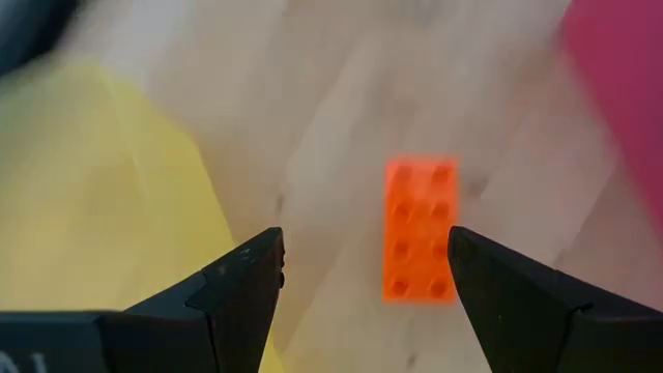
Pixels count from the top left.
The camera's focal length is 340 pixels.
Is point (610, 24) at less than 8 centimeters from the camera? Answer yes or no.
No.
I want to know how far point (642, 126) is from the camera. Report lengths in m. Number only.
0.153
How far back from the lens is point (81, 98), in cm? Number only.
19.8
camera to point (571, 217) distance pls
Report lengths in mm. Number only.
155
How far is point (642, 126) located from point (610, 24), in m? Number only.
0.052
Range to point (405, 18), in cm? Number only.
17.5
